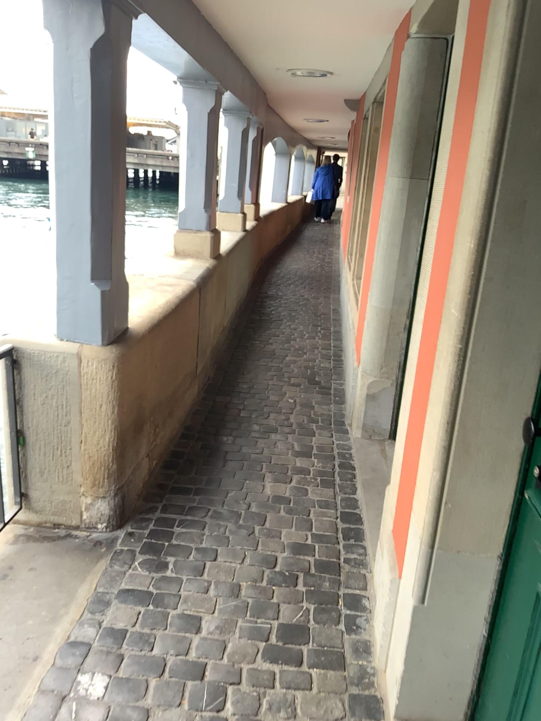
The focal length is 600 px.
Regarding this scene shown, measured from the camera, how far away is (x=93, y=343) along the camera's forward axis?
210 centimetres

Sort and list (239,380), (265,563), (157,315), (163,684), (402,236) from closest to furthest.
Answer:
1. (163,684)
2. (265,563)
3. (157,315)
4. (402,236)
5. (239,380)

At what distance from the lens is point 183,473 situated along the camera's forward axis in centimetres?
281

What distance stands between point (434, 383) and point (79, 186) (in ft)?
4.36

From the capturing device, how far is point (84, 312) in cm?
211

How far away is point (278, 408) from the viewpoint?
142 inches

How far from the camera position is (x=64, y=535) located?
2.29 meters

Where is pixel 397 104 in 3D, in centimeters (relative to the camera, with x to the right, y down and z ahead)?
(60, -116, 282)

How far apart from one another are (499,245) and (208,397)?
2.71 m

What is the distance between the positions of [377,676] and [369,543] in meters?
0.63

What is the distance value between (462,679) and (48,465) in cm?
157

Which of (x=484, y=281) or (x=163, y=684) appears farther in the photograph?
(x=163, y=684)

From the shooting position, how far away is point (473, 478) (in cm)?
135

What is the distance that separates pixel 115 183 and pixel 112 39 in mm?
486

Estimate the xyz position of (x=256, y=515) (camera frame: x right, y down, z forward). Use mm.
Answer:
(-54, 677, 2508)

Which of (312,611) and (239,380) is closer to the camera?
(312,611)

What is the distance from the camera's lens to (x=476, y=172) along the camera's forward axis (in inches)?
50.7

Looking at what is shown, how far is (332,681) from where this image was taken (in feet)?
5.64

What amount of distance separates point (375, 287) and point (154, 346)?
1.21m

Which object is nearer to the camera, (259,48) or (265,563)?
(265,563)

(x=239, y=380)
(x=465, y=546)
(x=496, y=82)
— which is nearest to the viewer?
(x=496, y=82)

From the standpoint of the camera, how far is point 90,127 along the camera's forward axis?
6.32 feet

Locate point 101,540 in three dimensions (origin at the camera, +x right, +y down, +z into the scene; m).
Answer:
(-0.63, 0.71, 2.28)
